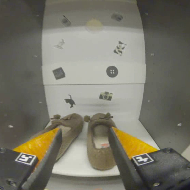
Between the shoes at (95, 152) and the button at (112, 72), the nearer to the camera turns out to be the shoes.
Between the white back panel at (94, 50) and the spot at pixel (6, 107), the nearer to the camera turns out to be the spot at pixel (6, 107).
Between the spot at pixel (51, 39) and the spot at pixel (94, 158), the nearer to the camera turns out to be the spot at pixel (94, 158).
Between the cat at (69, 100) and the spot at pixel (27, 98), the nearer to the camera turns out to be the spot at pixel (27, 98).
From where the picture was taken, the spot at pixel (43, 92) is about 354 millimeters away.
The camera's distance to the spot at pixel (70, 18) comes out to 294 millimeters.
